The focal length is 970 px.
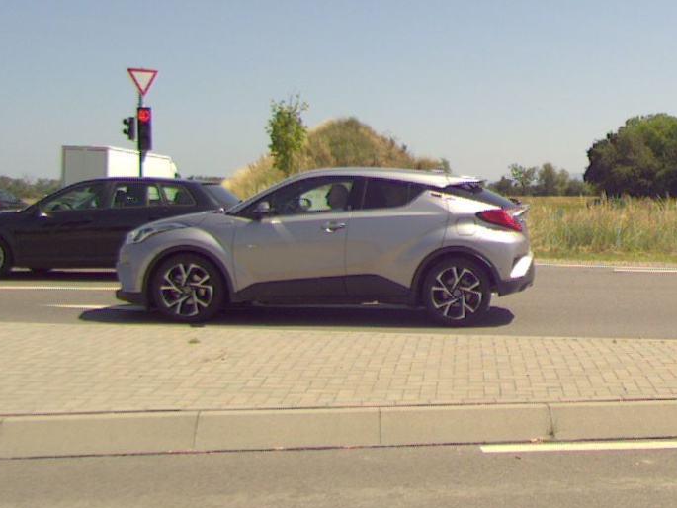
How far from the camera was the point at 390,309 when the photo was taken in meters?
10.3

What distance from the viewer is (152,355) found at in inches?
276

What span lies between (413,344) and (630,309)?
382 centimetres

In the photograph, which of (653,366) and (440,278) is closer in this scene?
(653,366)

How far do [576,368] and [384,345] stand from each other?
1.49m

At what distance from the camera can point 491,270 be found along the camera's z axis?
9.59m

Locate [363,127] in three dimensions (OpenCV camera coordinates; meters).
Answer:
(1.34, -6.05, 49.06)

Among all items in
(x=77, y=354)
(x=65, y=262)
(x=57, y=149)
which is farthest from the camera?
(x=57, y=149)

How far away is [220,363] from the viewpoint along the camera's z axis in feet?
22.0

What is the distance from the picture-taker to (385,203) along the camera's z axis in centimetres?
975

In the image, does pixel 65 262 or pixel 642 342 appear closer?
pixel 642 342

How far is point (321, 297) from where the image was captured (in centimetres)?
1121

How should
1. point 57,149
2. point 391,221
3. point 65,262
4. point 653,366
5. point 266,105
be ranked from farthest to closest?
1. point 57,149
2. point 266,105
3. point 65,262
4. point 391,221
5. point 653,366

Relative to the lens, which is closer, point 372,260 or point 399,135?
point 372,260

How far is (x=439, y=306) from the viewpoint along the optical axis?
966 centimetres

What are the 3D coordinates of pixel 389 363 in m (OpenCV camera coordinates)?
(0.36, 0.71, 6.68)

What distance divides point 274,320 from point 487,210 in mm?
2436

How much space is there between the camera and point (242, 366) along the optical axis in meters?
6.67

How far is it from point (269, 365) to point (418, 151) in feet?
137

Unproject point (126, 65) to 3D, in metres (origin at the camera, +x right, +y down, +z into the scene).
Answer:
(-5.50, -4.89, 27.66)

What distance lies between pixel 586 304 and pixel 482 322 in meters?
1.76

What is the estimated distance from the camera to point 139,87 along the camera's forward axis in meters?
27.5

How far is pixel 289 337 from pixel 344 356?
0.98 meters
